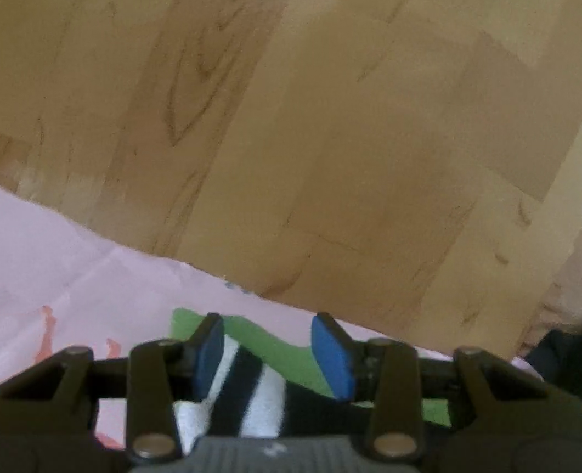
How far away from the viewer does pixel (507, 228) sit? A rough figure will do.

0.43 m.

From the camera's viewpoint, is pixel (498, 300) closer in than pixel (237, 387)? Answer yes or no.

No.

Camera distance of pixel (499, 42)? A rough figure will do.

0.36 m.

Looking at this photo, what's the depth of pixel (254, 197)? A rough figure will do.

0.40 m.

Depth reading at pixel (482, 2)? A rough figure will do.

0.34 m.

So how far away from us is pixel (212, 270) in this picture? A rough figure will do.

0.40 m.

